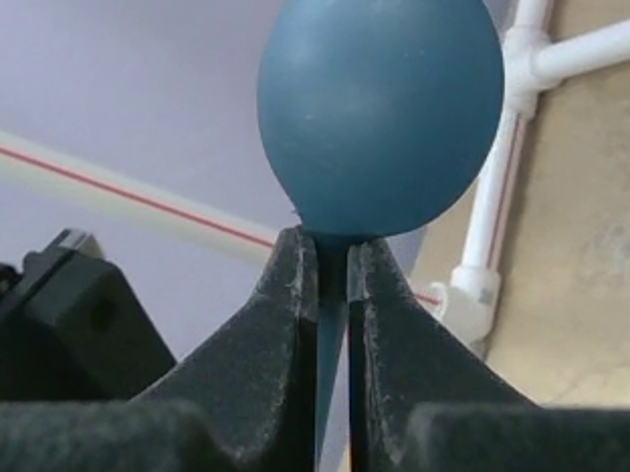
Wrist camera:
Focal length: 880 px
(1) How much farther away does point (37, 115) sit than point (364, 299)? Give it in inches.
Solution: Depth difference is 21.0 in.
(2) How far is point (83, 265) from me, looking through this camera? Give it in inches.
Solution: It's about 8.1 in away.
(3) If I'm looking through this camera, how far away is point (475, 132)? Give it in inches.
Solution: 5.1 in.
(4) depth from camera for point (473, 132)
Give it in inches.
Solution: The depth is 5.1 in.
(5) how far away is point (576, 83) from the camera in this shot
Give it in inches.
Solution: Close to 23.8 in.
